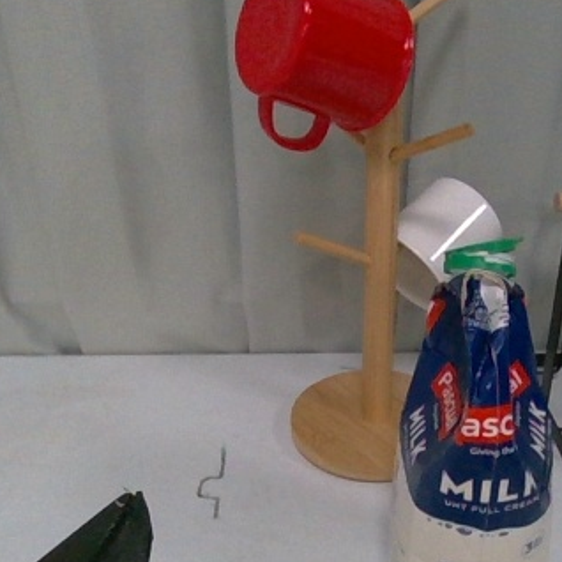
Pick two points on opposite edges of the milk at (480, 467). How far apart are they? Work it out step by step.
True span ≈ 6.7 cm
Edges: (401, 464), (552, 471)
Span in the image = √((552 - 401)² + (471 - 464)²) = 151 px
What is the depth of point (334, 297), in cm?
58.5
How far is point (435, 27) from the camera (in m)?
0.456
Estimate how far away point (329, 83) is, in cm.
35.6
